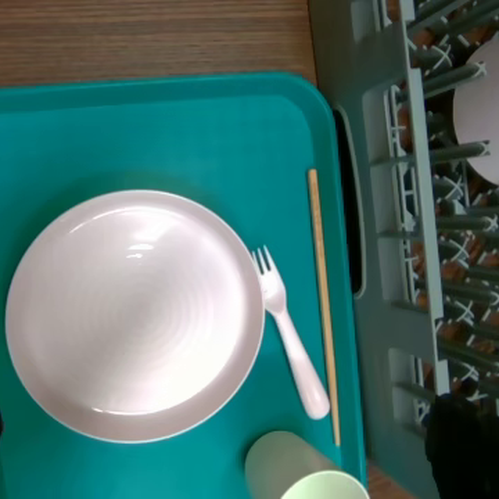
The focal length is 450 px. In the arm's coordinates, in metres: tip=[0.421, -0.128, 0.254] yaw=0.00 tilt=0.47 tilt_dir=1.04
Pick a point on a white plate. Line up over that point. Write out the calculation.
White plate: at (137, 313)
Spot straight below the gripper: (130, 277)
Gap right in the picture: about 0.005 m
Gap up in the picture: about -0.028 m
Picture right, in the arm's axes = (cos(yaw), sin(yaw)) = (cos(0.00), sin(0.00)) = (1.000, 0.000)
Picture up, in the arm's axes = (-sin(yaw), cos(yaw)) = (0.000, 1.000)
Move = gap right * picture right + gap up * picture up = 0.005 * (1.000, 0.000) + (-0.028) * (0.000, 1.000) = (0.005, -0.028) m
Goal = tip + move = (0.421, -0.128) + (0.005, -0.028) = (0.426, -0.156) m
Distance to move = sqrt(0.005^2 + (-0.028)^2) = 0.028 m
Lined up to begin with (within 0.02 m)? 0.028 >= 0.02, so no
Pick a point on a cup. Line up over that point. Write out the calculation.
Cup: at (289, 471)
Spot straight below the gripper: (130, 277)
Gap right in the picture: about 0.102 m
Gap up in the picture: about -0.130 m
Picture right, in the arm's axes = (cos(yaw), sin(yaw)) = (cos(0.00), sin(0.00)) = (1.000, 0.000)
Picture up, in the arm's axes = (-sin(yaw), cos(yaw)) = (0.000, 1.000)
Move = gap right * picture right + gap up * picture up = 0.102 * (1.000, 0.000) + (-0.130) * (0.000, 1.000) = (0.102, -0.130) m
Goal = tip + move = (0.421, -0.128) + (0.102, -0.130) = (0.523, -0.258) m
Distance to move = sqrt(0.102^2 + (-0.130)^2) = 0.165 m
Lined up to begin with (within 0.02 m)? 0.165 >= 0.02, so no
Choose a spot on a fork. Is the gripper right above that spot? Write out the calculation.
Fork: at (316, 404)
Spot straight below the gripper: (130, 277)
Gap right in the picture: about 0.153 m
Gap up in the picture: about -0.110 m
Picture right, in the arm's axes = (cos(yaw), sin(yaw)) = (cos(0.00), sin(0.00)) = (1.000, 0.000)
Picture up, in the arm's axes = (-sin(yaw), cos(yaw)) = (0.000, 1.000)
Move = gap right * picture right + gap up * picture up = 0.153 * (1.000, 0.000) + (-0.110) * (0.000, 1.000) = (0.153, -0.110) m
Goal = tip + move = (0.421, -0.128) + (0.153, -0.110) = (0.574, -0.238) m
Distance to move = sqrt(0.153^2 + (-0.110)^2) = 0.188 m
Lined up (within 0.02 m)? 0.188 >= 0.02, so no
